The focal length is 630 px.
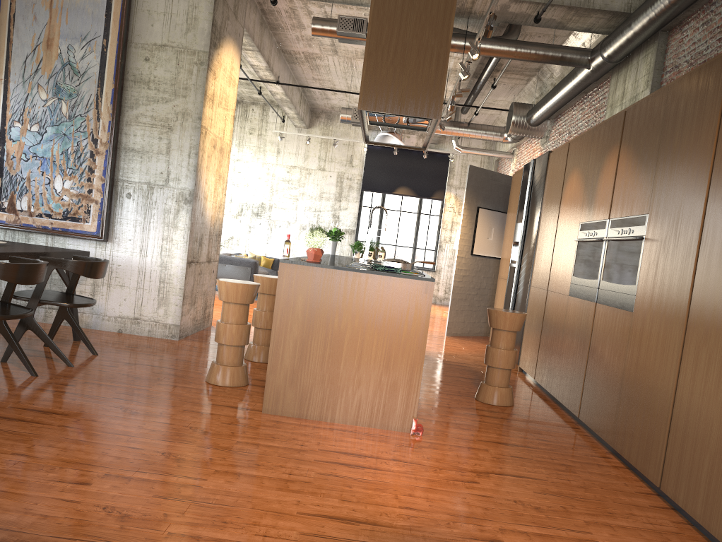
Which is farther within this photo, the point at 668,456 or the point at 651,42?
the point at 651,42

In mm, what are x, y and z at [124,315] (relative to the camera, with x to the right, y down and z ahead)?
(-2925, 552, 7736)

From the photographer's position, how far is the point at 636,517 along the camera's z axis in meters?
3.82

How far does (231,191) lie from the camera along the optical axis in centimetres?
1885

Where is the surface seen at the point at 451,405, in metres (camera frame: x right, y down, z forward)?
(0.88, 1.32, 6.10)

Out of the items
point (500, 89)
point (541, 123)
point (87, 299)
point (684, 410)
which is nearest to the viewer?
point (684, 410)

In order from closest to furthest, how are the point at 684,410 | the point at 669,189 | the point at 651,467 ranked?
the point at 684,410 → the point at 651,467 → the point at 669,189

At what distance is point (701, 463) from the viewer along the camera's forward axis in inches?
147

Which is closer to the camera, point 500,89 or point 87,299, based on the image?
point 87,299

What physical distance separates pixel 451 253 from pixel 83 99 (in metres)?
12.7

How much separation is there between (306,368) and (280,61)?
9946 mm

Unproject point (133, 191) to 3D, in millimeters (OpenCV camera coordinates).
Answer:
(-2780, -972, 7673)

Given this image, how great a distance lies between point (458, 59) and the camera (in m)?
10.3

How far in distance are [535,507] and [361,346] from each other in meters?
1.82

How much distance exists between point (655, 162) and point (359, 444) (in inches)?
126

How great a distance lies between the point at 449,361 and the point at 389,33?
16.3 feet

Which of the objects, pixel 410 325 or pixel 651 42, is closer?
pixel 410 325

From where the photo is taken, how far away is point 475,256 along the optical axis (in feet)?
38.3

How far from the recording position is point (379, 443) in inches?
183

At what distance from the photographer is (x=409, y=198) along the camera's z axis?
18773mm

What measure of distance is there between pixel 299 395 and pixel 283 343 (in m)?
0.44

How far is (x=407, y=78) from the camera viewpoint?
497 centimetres

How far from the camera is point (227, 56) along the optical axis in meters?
8.36
